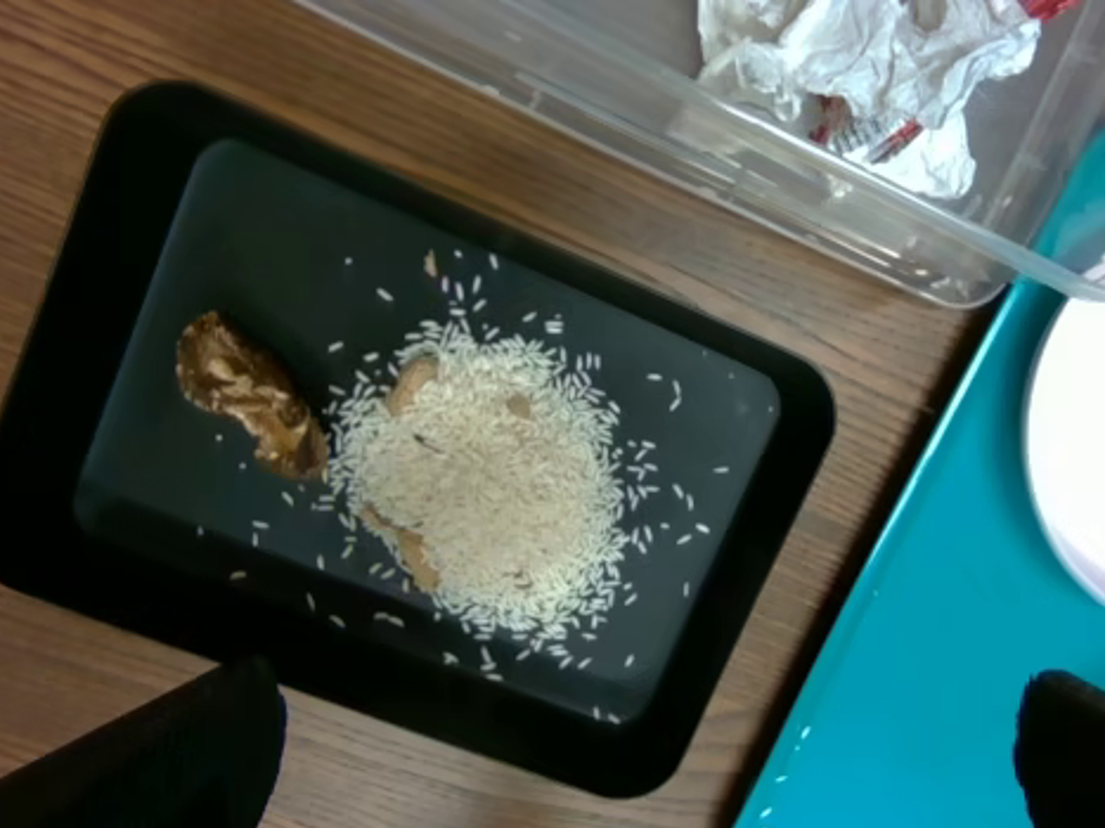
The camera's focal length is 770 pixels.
Which border of the image, right or left, is nearer to the black tray at [237, 221]?
A. right
B. left
B. left
With a close-up lens at one fixed working distance, which of the black tray at [237, 221] or the brown scrap at [233, 374] would take more scanning to image completely?
A. the black tray
B. the brown scrap
A. the black tray
